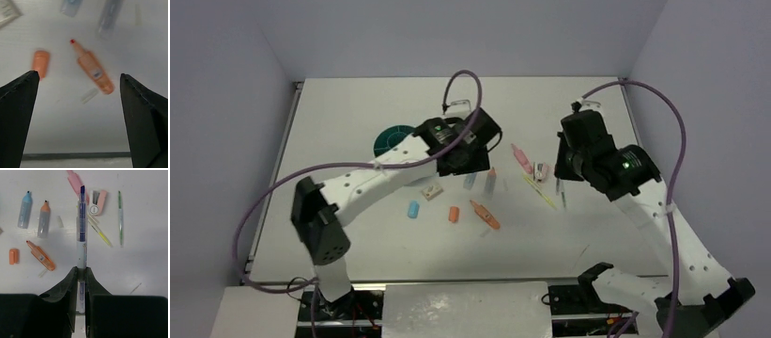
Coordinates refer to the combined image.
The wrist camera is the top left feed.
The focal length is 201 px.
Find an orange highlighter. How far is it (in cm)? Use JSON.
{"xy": [92, 67], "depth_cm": 32.0}
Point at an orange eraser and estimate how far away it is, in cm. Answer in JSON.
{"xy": [41, 62], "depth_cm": 30.5}
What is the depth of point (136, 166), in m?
0.10
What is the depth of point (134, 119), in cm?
10.0
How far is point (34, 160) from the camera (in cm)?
36.4
